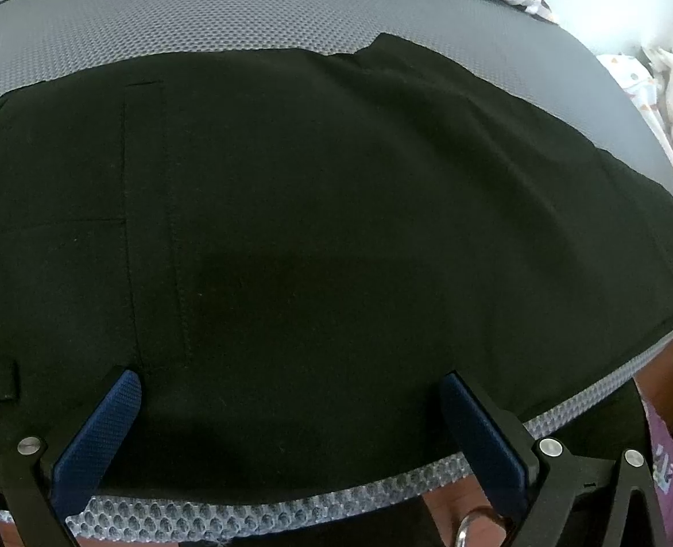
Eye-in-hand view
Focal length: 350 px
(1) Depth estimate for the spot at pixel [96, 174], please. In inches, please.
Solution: Roughly 4.2 inches from the viewpoint.
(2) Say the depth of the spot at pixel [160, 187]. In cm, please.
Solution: Around 11.6 centimetres.
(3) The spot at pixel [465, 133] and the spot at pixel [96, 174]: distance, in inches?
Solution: Approximately 7.3 inches.
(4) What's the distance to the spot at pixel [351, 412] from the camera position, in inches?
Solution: It's 4.6 inches away.
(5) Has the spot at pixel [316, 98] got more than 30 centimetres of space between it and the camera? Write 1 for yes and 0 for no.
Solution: 0
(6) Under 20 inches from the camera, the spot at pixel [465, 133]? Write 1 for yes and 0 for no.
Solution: 1
